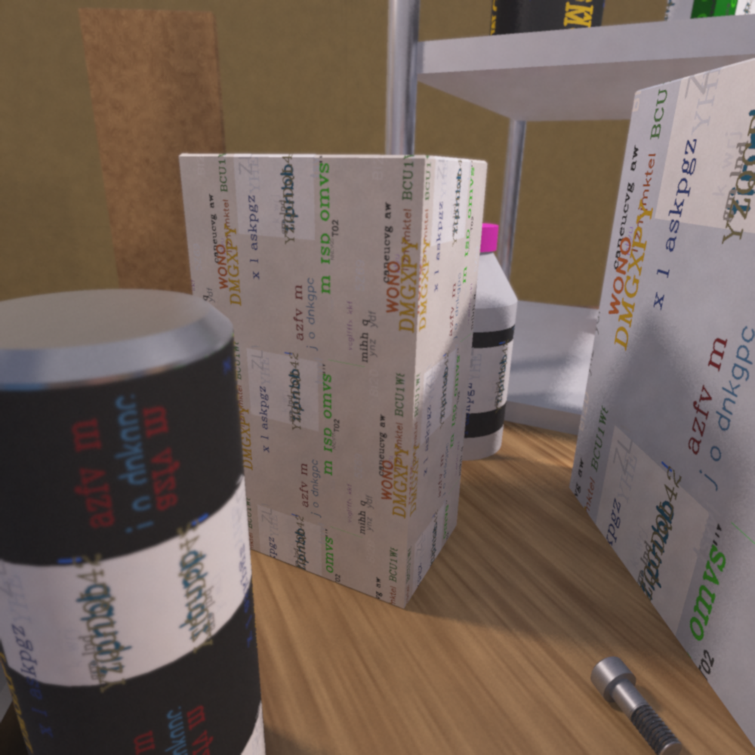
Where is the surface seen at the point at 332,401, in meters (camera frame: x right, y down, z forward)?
(-0.016, 0.009, 0.197)

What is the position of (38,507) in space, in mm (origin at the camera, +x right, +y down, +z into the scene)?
(-54, 21, 86)

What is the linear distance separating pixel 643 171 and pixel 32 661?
252 mm

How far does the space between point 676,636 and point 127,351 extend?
0.703 feet

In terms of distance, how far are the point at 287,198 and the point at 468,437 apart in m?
0.188

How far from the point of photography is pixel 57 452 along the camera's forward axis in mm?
84

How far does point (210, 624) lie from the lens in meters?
0.110

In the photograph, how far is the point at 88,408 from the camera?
83mm

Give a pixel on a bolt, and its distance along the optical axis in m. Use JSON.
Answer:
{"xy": [633, 704], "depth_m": 0.166}

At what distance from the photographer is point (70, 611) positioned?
94 millimetres

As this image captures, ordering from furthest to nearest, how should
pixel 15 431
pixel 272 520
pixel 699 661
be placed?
1. pixel 272 520
2. pixel 699 661
3. pixel 15 431

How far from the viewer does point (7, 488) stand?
85 millimetres

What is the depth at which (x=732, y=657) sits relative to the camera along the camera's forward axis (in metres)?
0.172

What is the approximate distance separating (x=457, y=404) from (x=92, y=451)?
0.162 m

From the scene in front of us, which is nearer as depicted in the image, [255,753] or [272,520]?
[255,753]

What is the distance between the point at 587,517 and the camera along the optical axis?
0.895ft

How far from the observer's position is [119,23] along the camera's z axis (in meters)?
1.181

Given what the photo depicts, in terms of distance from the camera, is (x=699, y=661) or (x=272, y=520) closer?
(x=699, y=661)
